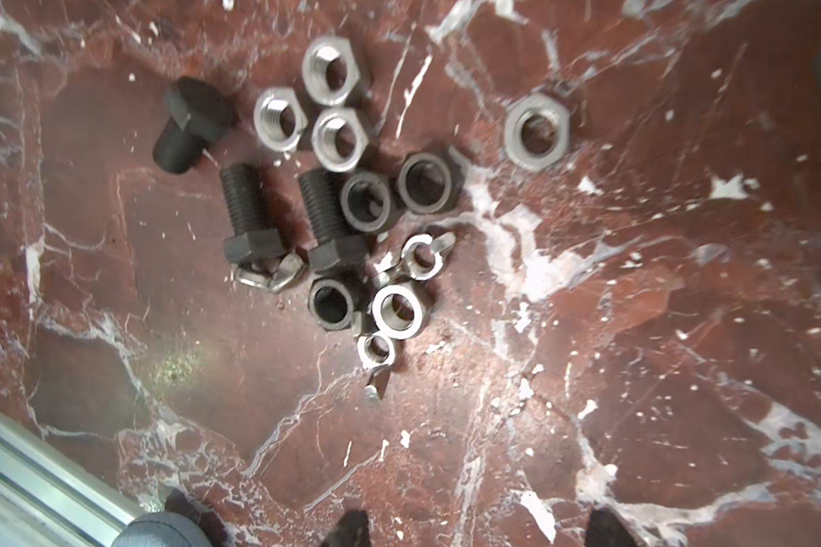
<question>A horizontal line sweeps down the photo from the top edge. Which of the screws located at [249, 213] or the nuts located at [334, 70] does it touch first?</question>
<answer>the nuts</answer>
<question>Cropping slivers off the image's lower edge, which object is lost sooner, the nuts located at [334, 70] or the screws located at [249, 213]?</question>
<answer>the screws</answer>
